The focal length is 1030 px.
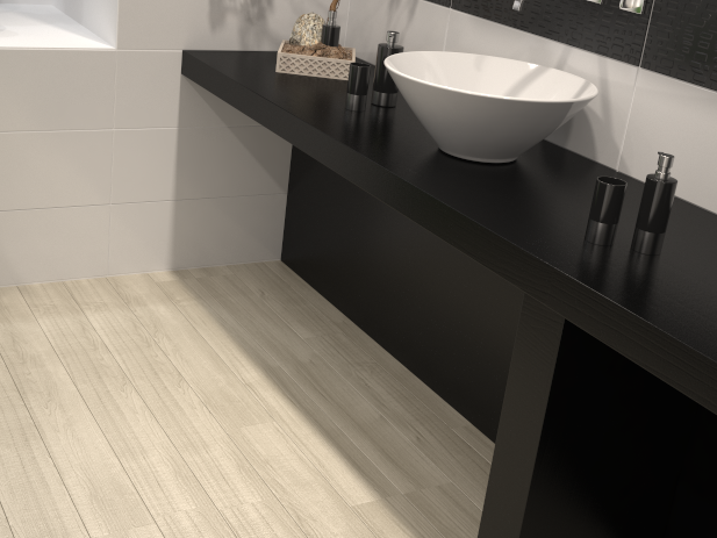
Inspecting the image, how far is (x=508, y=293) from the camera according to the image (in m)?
2.91

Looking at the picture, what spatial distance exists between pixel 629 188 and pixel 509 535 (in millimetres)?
932

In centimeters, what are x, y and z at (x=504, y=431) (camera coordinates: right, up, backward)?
(31, -35, -221)

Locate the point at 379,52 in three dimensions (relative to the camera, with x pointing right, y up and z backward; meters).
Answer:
(0.06, 0.65, -3.09)

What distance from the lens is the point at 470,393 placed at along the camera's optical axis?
3.11 m

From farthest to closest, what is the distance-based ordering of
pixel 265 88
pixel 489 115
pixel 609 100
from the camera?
pixel 265 88 → pixel 609 100 → pixel 489 115

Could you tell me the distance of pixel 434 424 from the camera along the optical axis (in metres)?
3.09

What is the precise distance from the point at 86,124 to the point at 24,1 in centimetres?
89

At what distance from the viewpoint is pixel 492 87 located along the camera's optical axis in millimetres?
2896

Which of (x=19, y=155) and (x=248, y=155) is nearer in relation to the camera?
(x=19, y=155)

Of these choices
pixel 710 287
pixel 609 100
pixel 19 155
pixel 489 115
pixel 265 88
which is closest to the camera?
pixel 710 287

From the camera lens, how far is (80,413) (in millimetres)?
2906

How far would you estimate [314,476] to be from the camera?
276 cm

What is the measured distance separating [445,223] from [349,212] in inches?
52.8

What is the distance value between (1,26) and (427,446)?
2100 millimetres

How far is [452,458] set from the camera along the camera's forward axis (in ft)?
9.60

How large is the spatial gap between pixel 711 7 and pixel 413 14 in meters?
1.28

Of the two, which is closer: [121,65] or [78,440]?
[78,440]

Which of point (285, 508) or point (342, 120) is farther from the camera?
point (342, 120)

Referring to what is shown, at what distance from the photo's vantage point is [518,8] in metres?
2.64

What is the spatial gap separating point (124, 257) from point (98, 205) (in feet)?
0.78

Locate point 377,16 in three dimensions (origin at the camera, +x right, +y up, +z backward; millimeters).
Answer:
(67, 913, -3703)

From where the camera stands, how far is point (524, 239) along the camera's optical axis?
2148 millimetres
